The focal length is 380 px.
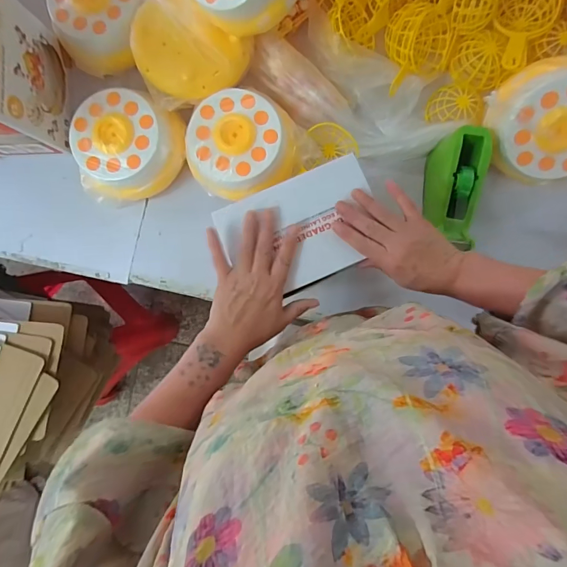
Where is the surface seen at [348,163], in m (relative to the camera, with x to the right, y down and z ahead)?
(0.084, -0.153, 0.456)

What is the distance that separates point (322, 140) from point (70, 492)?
22.26 inches

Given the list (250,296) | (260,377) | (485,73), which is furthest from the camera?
(485,73)

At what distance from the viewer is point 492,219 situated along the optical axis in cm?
66.1

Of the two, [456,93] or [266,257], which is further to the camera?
[456,93]

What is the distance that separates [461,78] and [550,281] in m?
0.434

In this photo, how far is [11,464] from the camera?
0.686 metres

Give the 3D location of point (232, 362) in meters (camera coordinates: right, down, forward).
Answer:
(-0.052, 0.082, 0.421)

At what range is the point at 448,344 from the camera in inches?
10.38

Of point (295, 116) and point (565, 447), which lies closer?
point (565, 447)

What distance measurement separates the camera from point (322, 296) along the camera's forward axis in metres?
0.669

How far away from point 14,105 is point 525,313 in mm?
711

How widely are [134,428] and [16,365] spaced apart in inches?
18.78

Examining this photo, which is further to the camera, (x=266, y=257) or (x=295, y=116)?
(x=295, y=116)

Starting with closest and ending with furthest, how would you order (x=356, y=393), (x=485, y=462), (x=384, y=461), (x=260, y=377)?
(x=485, y=462), (x=384, y=461), (x=356, y=393), (x=260, y=377)

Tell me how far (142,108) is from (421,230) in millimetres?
458

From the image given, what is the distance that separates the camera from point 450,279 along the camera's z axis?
431 mm

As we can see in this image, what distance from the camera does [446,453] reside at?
198 millimetres

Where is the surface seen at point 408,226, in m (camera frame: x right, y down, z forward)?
(0.151, -0.070, 0.436)

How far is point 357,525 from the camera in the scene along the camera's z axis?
0.666 feet

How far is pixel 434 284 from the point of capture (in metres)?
0.437

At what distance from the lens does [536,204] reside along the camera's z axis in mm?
627

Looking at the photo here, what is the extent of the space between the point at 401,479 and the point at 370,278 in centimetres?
46.1
